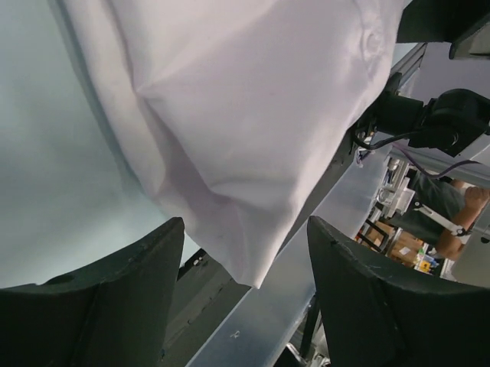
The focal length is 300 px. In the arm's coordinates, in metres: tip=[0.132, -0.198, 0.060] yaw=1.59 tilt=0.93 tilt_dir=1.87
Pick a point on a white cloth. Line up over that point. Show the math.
White cloth: pixel (232, 99)
Spot straight below the gripper: (243, 221)
Offset right in the image: about 0.019 m, after correcting for the viewing angle (in raw pixels, the point is left of the landing spot)
Offset up in the image: about 0.052 m
Image right, in the arm's axes = (cos(yaw), sin(yaw)) = (cos(1.59), sin(1.59)) = (-0.019, 1.000)
Image up, in the arm's axes = (-sin(yaw), cos(yaw)) = (-1.000, -0.019)
Move = offset right * image right + offset up * image up = 0.019 * (-0.019, 1.000) + 0.052 * (-1.000, -0.019) = (-0.052, 0.018) m
New position = tip + move = (0.132, -0.198) + (-0.052, 0.018) = (0.080, -0.180) m
Distance to move = sqrt((-0.052)^2 + 0.018^2) = 0.055 m
Lined up before moving (within 0.02 m)? 0.055 >= 0.02, so no
